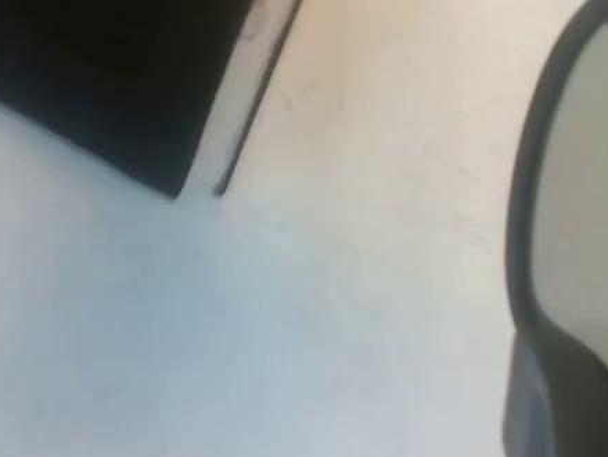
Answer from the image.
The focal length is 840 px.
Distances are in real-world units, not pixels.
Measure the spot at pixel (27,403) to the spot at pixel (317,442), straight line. 4.0 inches
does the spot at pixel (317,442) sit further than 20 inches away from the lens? no
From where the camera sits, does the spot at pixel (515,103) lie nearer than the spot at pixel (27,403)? yes
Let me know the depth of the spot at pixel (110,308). 10.4 inches
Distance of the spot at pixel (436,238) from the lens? 9.1 inches
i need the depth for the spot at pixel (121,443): 10.5 inches
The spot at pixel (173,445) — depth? 10.1 inches
